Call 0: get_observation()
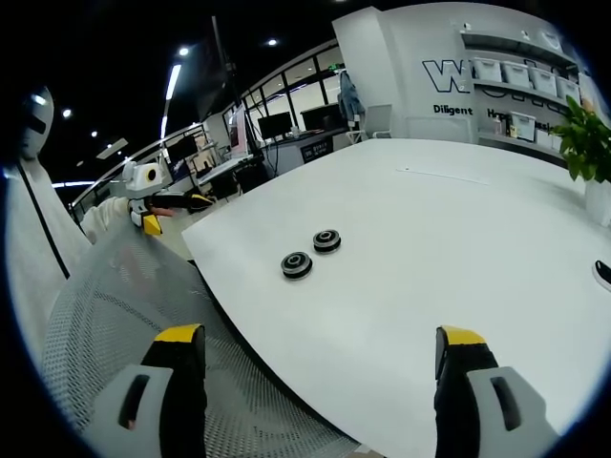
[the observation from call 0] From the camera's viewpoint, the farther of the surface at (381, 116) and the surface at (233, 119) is the surface at (381, 116).
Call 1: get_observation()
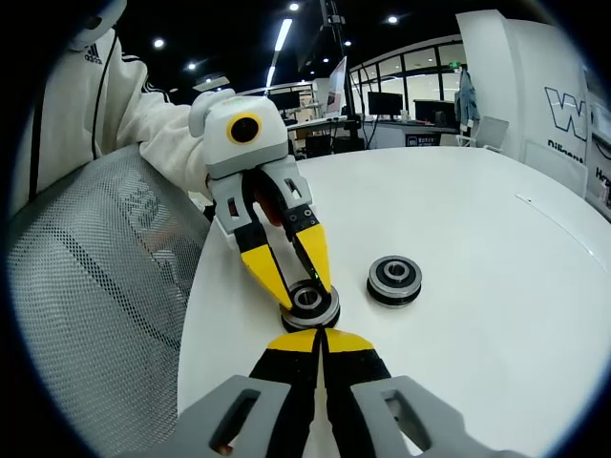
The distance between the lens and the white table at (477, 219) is 0.209 metres.
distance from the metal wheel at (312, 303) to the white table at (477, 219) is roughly 0.246 metres
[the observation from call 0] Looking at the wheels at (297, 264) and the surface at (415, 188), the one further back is the surface at (415, 188).
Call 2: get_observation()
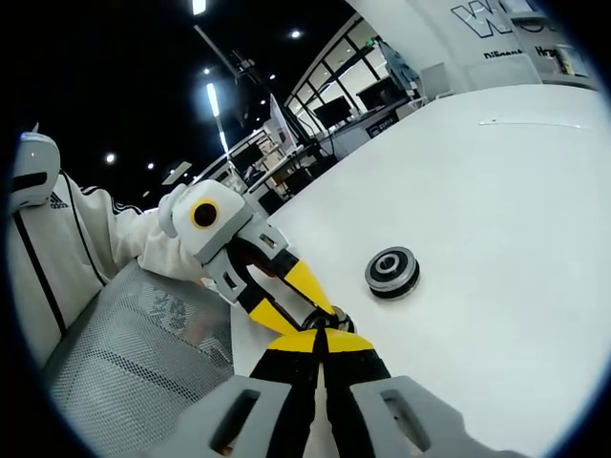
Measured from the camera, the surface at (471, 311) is 0.090 metres away.
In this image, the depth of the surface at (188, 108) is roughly 2.582 metres.
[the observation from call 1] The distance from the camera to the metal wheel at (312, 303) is 0.127 metres.
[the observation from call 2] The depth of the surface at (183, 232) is 0.158 metres.
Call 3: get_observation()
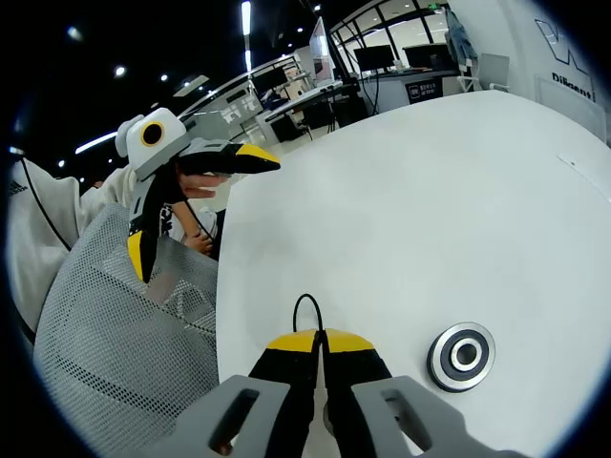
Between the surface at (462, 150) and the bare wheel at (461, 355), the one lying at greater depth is the surface at (462, 150).
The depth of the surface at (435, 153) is 0.244 metres.
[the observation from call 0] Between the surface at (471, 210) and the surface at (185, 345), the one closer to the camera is the surface at (185, 345).
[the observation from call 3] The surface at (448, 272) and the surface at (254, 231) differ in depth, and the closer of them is the surface at (448, 272).
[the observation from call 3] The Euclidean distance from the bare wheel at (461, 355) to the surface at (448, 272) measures 0.071 metres.
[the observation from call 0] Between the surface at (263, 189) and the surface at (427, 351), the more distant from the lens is the surface at (263, 189).
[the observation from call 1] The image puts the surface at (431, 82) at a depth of 2.517 metres.
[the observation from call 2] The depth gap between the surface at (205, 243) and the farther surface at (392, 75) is 1.565 metres.
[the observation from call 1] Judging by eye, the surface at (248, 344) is 0.123 metres from the camera.
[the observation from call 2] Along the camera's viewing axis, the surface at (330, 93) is 3.992 metres out.
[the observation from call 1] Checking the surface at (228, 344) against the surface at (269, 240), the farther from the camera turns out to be the surface at (269, 240).
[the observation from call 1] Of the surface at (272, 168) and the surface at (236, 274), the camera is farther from the surface at (236, 274).
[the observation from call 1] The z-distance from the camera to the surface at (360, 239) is 0.211 metres.
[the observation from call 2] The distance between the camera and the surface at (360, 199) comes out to 0.316 metres.
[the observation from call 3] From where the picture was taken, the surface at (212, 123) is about 4.512 metres away.
